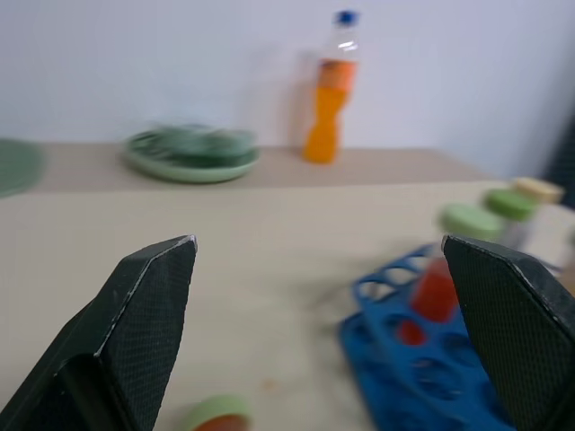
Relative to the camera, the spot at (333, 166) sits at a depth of 25 inches.
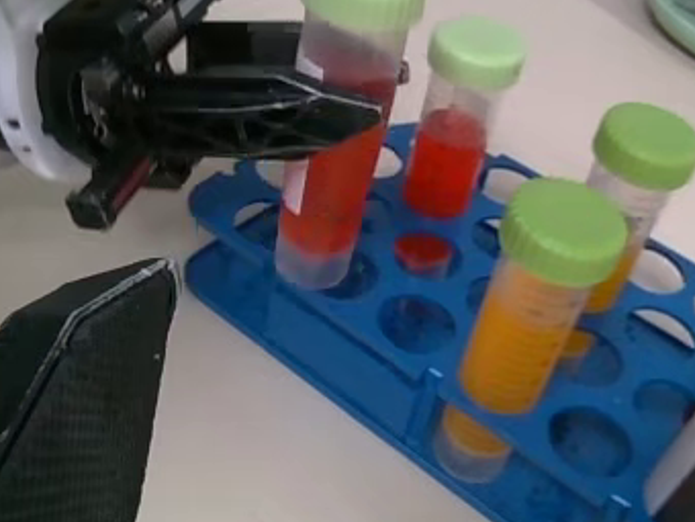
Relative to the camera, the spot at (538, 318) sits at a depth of 9 inches.
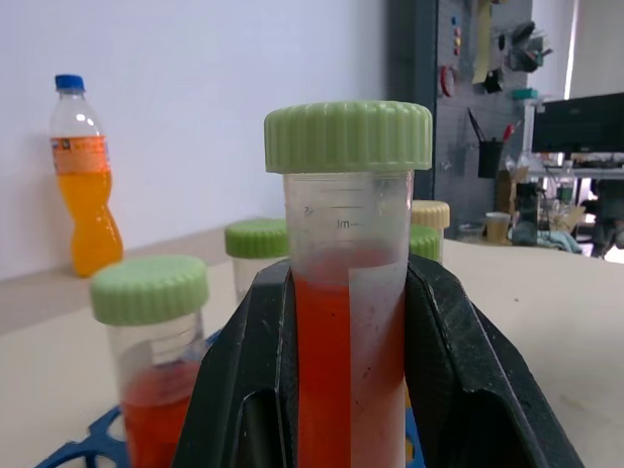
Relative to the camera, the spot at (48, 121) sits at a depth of 20 inches.
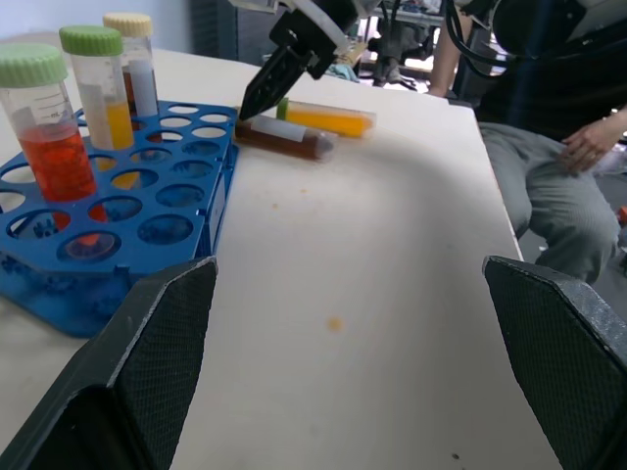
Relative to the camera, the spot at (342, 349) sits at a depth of 8 inches.
